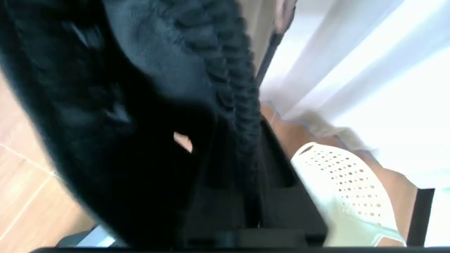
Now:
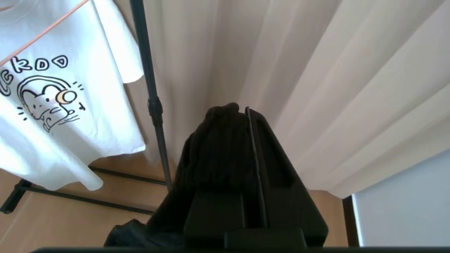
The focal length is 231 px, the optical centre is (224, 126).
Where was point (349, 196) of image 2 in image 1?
[431, 189]
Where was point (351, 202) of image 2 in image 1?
[431, 195]
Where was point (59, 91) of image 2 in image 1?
out of view
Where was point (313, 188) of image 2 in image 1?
[388, 168]
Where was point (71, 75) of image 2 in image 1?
out of view
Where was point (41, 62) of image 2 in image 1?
out of view
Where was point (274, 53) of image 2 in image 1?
out of view
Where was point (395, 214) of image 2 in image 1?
out of view
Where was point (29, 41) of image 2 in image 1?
out of view
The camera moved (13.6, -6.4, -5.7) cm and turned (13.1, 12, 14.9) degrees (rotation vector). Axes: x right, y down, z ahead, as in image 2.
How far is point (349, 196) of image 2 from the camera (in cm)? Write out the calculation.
In image 1: (431, 189)
Lens distortion: small
Without the rotation = (431, 189) rotated by (-13.1, -12, -14.9) degrees = (380, 189)
Disparity in x = 380 − 349 = 31 px
Pixels from centre = 380 − 224 = 156 px
Depth = (focal length × move right − pixels from centre × move ahead) / disparity = (231 × 13.6 − 156 × (-5.7)) / 31 = (3141.6 − (-889.2)) / 31 = 4030.8 / 31 = 130.0 cm
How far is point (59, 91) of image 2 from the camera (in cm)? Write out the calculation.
In image 1: out of view, so can't triangulate
Depth by eye ≈ 60.0 cm
